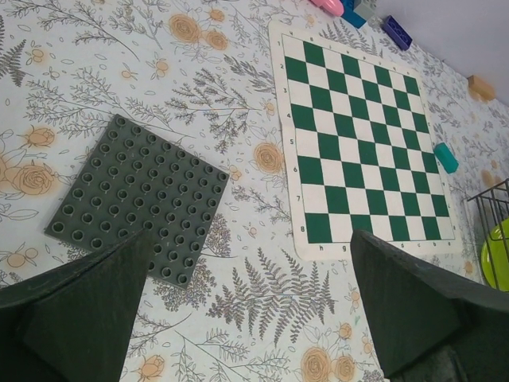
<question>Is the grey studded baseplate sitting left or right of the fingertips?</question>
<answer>left</answer>
